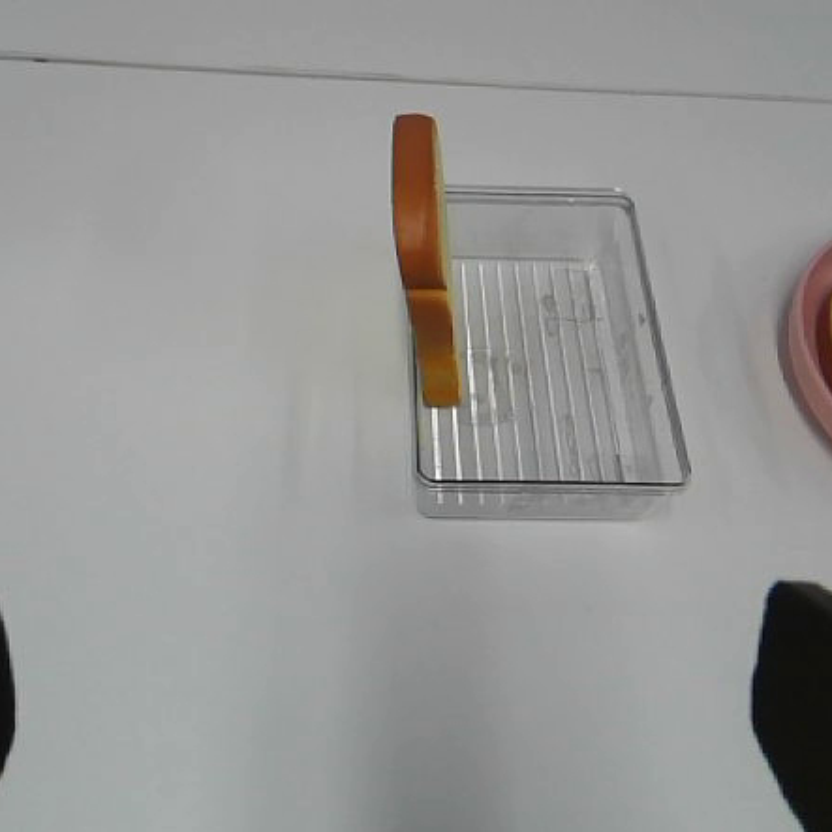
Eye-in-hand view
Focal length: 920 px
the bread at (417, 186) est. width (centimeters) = 2.3
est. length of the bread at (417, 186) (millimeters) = 151
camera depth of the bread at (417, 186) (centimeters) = 43.0
